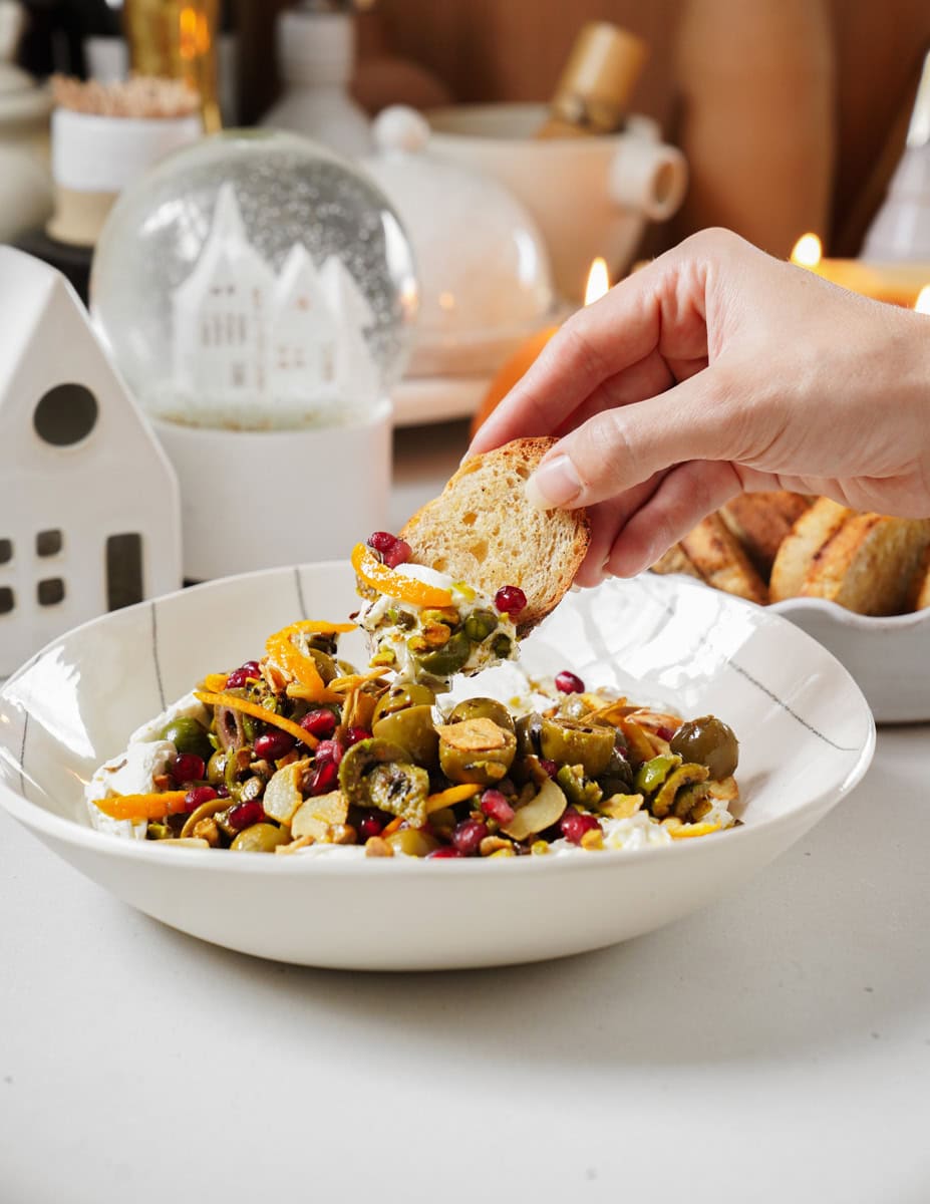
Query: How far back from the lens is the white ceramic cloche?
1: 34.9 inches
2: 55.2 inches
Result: 1
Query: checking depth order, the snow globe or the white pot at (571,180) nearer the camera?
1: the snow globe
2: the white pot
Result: 1
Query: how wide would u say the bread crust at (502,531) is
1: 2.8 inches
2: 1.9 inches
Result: 2
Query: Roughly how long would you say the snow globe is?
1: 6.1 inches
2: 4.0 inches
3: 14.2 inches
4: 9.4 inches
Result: 1
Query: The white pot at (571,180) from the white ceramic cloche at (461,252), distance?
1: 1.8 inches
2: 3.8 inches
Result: 2
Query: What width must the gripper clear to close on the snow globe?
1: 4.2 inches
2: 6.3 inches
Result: 1
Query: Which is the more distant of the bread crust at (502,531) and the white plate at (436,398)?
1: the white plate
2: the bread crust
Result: 1
